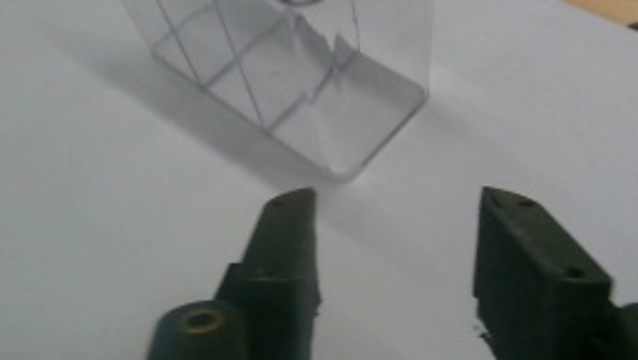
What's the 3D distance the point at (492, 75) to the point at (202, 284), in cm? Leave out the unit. 14.7
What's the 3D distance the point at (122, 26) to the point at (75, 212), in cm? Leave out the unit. 10.7
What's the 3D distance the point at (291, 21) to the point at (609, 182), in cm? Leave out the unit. 13.2
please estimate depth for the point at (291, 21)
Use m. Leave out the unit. 0.148
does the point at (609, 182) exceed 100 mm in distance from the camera Yes
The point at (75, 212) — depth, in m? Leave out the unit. 0.220
